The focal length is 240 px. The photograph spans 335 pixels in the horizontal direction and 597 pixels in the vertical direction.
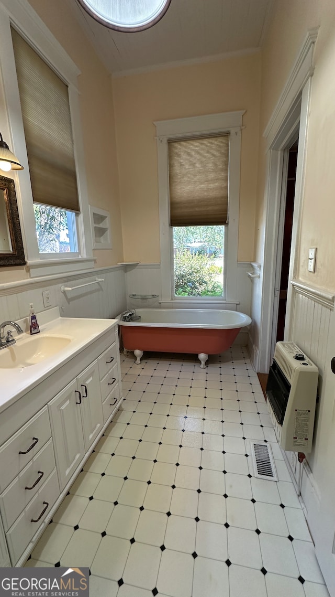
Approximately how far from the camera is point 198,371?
8.95 feet

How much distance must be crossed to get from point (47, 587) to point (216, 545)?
2.43 ft

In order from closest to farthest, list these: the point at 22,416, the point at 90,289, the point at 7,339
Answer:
the point at 22,416 < the point at 7,339 < the point at 90,289

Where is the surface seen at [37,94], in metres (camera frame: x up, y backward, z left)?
(1.48, -1.76, 0.95)

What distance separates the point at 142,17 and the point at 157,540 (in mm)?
2618

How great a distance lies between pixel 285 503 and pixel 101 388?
1.28 m

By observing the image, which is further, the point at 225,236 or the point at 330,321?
the point at 225,236

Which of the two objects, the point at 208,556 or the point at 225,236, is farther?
the point at 225,236

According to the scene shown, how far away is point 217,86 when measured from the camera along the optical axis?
281 cm

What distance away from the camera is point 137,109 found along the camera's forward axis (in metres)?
3.05

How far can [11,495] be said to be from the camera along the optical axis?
3.09 feet

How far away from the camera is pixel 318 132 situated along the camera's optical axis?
1.19 m

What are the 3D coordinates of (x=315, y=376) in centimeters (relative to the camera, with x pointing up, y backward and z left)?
(-37, -113, -69)

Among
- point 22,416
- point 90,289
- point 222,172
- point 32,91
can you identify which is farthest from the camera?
point 222,172

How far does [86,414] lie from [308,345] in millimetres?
1356

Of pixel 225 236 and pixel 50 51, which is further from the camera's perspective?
pixel 225 236

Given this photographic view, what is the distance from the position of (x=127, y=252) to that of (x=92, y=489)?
273 cm

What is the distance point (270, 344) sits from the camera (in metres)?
2.55

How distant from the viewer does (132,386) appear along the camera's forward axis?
247 centimetres

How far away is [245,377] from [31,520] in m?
2.08

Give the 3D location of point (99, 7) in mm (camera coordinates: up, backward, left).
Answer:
(1434, -1194, 335)

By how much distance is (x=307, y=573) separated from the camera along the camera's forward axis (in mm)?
1058

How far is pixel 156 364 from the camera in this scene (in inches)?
114
